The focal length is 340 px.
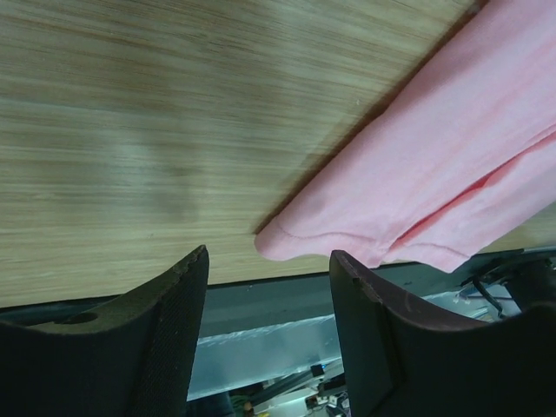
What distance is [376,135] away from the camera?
13.7cm

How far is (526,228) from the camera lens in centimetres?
33.9

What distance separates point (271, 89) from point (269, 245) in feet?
0.298

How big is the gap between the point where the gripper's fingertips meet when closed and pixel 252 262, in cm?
7.1

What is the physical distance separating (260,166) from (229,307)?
166mm

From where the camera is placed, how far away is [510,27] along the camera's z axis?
0.112m

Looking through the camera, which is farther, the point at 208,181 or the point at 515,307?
the point at 515,307

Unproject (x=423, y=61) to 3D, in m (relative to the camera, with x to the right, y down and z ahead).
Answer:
(0.050, -0.052, 0.118)

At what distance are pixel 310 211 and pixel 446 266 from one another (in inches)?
7.60

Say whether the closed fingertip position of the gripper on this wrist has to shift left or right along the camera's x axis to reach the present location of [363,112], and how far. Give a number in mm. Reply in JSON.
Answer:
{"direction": "right", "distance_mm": 36}

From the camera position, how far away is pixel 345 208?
176mm

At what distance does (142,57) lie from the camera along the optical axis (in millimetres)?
89

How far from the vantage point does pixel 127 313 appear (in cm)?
7.7

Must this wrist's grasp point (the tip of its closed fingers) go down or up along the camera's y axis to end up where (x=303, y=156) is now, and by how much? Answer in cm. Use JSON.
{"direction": "up", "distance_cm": 4.1}

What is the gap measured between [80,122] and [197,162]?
41 millimetres

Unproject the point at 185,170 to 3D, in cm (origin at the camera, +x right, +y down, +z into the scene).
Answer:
(-3.5, -1.5, 13.0)

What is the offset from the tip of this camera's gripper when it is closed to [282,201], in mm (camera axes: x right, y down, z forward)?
(5, -23, 18)

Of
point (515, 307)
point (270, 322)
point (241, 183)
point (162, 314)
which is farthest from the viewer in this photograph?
point (515, 307)

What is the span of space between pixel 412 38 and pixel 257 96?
2.08 inches

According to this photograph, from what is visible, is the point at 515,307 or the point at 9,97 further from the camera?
the point at 515,307

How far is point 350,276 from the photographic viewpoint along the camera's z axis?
0.352 feet

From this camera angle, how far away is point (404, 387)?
68 millimetres

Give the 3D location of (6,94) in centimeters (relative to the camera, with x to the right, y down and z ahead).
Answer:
(-7.0, -3.0, 8.6)

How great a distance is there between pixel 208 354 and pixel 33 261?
26.7 cm

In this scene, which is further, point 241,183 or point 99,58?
point 241,183

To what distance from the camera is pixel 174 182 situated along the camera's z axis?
13.3cm

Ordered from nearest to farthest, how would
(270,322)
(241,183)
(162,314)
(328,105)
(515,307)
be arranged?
(162,314), (328,105), (241,183), (270,322), (515,307)
